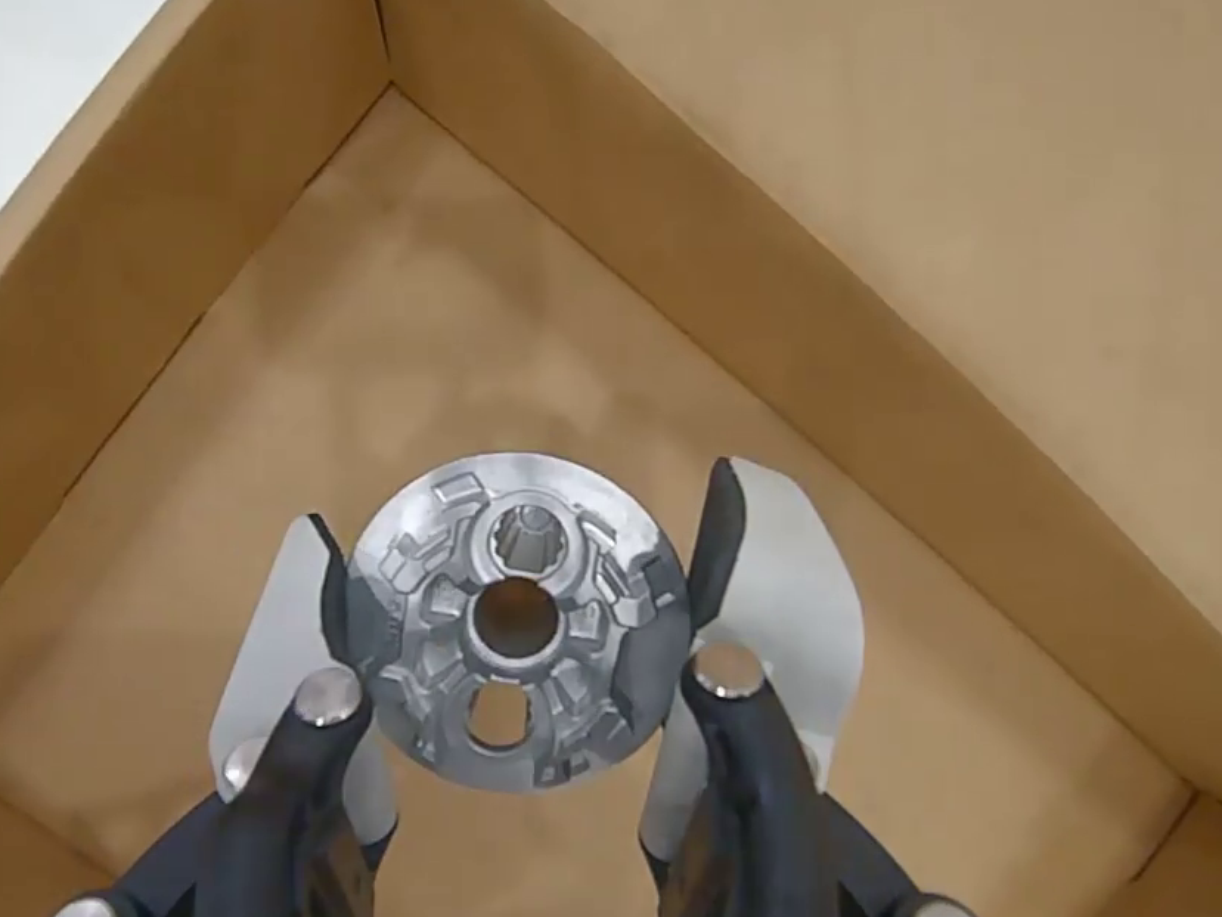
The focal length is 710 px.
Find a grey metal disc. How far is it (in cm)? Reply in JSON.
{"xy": [520, 640], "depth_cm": 11.2}
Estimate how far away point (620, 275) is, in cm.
17.6
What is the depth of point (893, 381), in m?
0.135
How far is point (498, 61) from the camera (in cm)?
12.7
